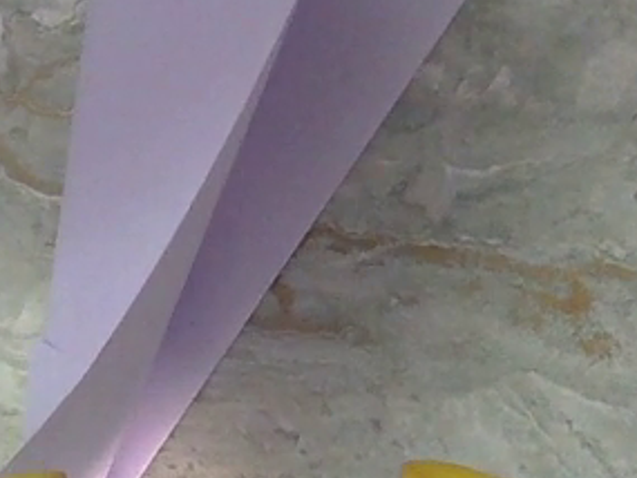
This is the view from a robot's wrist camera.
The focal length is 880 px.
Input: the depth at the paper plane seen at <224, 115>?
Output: Close to 0.161 meters.
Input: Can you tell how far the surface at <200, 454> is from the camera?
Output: Looks like 0.176 meters.
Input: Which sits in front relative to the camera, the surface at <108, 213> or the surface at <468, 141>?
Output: The surface at <468, 141>, by the look of it.
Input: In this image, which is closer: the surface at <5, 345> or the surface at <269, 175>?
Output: The surface at <269, 175>.
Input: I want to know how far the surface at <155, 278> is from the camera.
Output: Approximately 0.176 meters.
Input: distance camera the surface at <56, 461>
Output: I'd say 0.201 meters.
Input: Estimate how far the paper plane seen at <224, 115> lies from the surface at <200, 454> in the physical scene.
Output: Somewhere around 0.068 meters.
